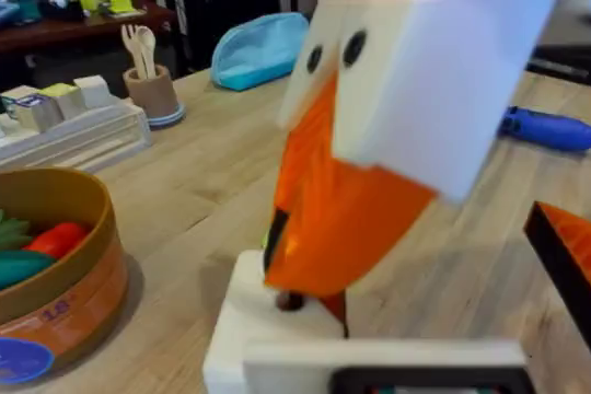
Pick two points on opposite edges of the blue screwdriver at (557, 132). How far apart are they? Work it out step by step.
Physical size: about 4.6 cm
Endpoints: (554, 148), (561, 116)
Apparent size = sqrt((561 - 554)^2 + (148 - 116)^2) = 33 px
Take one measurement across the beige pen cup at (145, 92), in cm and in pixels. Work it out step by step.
Physical size: about 5.6 cm
Endpoints: (131, 97), (172, 84)
Apparent size = sqrt((172 - 131)^2 + (97 - 84)^2) = 43 px
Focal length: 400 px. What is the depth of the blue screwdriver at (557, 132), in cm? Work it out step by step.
Depth = focal length * physical size / apparent size = 400 * 4.6 / 33 = 55.8 cm
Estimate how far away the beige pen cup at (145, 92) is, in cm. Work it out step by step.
Depth = focal length * physical size / apparent size = 400 * 5.6 / 43 = 52.1 cm
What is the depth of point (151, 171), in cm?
48.5
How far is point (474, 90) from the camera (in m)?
0.096
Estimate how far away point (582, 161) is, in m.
0.568
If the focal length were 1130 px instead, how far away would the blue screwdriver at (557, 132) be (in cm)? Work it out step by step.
Depth = focal length * physical size / apparent size = 1130 * 4.6 / 33 = 157.5 cm
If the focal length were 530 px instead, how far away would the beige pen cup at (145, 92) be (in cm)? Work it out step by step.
Depth = focal length * physical size / apparent size = 530 * 5.6 / 43 = 69.0 cm
